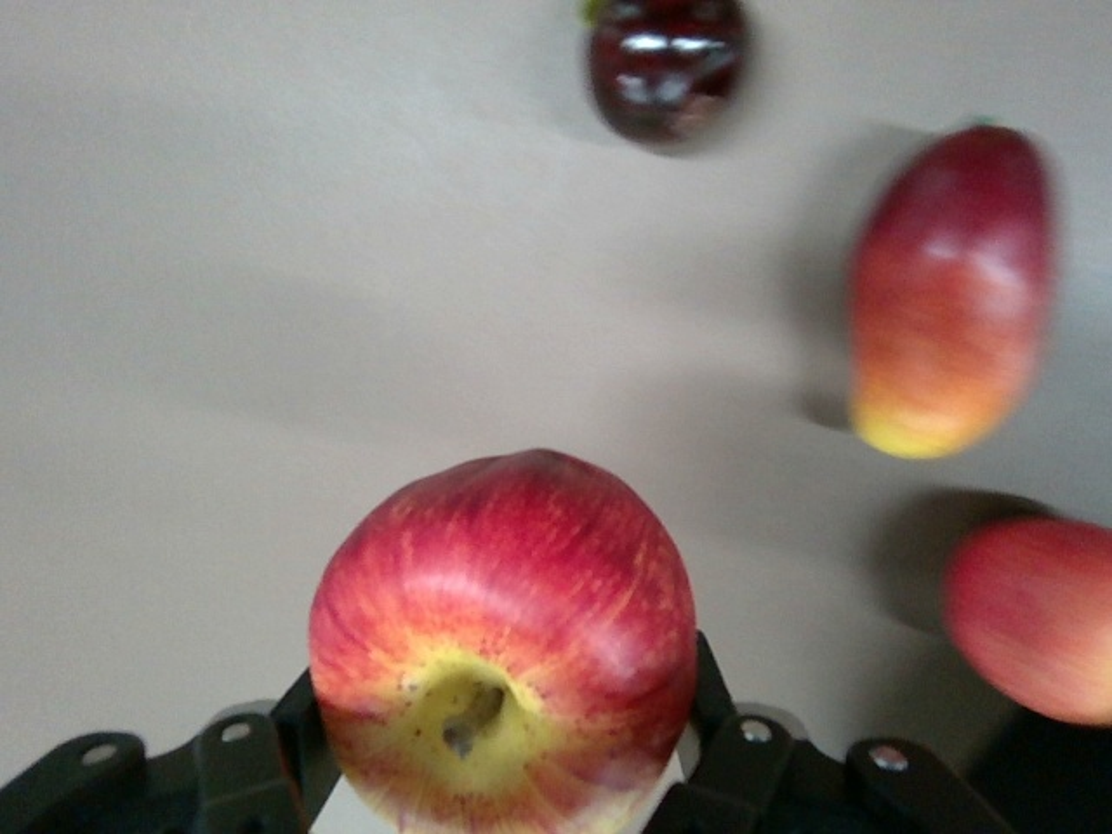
Q1. In the wrist camera image, does the mango need to be moved right or left to be at the apple?
A1. left

Q2. Seen from the camera, does the mango appear farther or closer than the apple?
A2. farther

Q3. On the image's horizontal axis, does the mango fall left or right of the purple fruit at pixel column 668, row 63?
A3. right

Q4. What is the depth of the apple relative to the purple fruit at pixel column 668, row 63, as seen from the camera: closer or farther?
A4. closer

Q5. Compared to the purple fruit at pixel column 668, row 63, which way vertically is the mango in the image, down or up?
A5. down

Q6. which way does the mango move in the image to get to the apple, up or down?
A6. down

